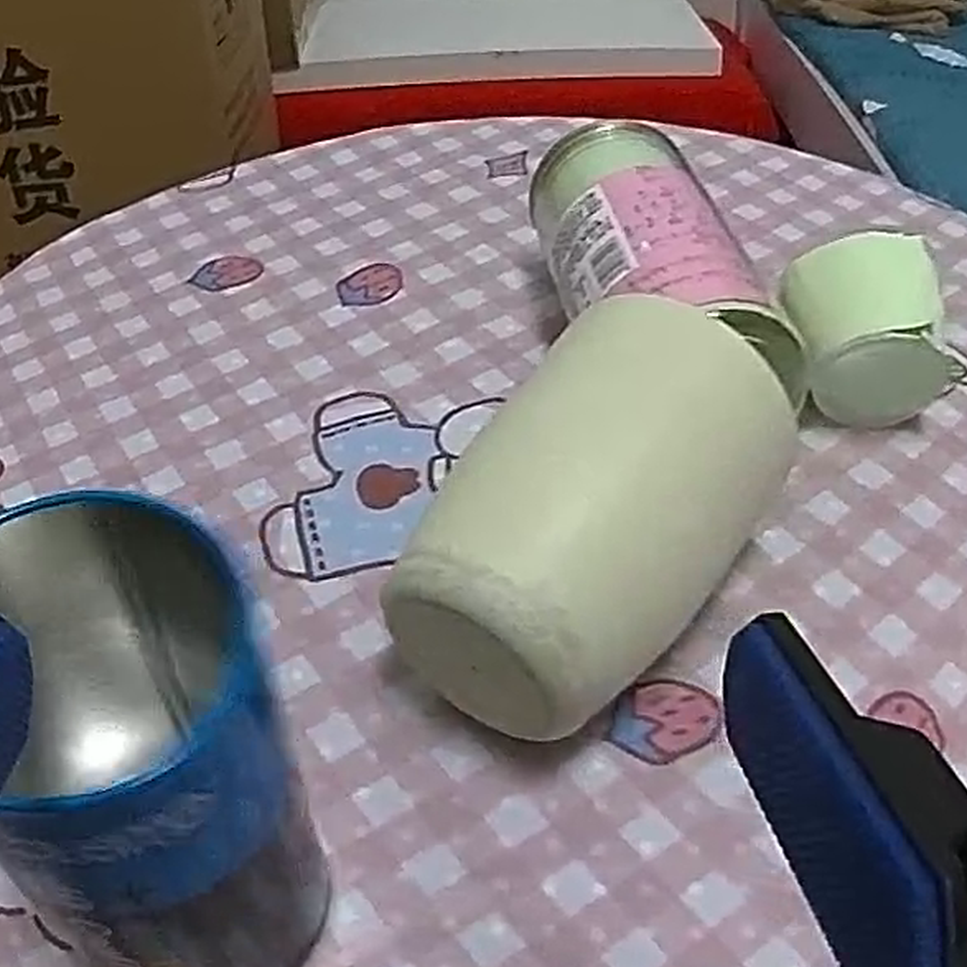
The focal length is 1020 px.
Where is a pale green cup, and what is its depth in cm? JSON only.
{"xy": [608, 529], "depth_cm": 23.1}
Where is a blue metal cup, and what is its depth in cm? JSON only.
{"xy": [147, 776], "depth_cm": 14.1}
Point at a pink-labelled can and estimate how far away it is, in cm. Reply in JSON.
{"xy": [641, 241], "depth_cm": 32.5}
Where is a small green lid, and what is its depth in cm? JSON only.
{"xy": [872, 331], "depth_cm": 30.7}
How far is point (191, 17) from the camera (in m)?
1.046
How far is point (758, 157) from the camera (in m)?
0.505
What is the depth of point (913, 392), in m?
0.319
